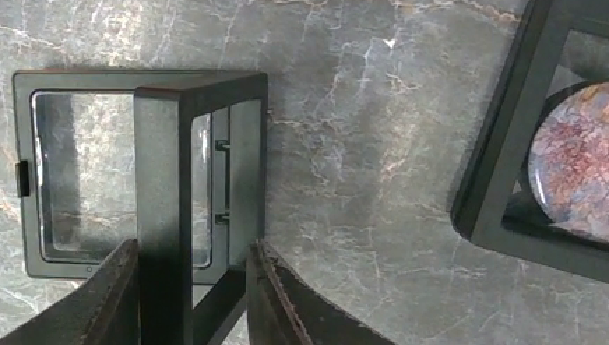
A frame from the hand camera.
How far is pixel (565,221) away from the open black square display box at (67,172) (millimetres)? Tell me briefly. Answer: Straight line: 154 mm.
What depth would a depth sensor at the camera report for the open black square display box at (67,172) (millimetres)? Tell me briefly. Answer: 199 mm, roughly.
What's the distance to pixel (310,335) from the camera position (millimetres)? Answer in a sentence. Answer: That's 88 mm.
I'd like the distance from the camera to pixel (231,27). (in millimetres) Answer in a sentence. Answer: I'd estimate 187 mm.
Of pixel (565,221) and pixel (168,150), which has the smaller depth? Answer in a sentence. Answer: That would be pixel (168,150).
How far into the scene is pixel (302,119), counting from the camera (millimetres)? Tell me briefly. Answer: Around 192 mm.
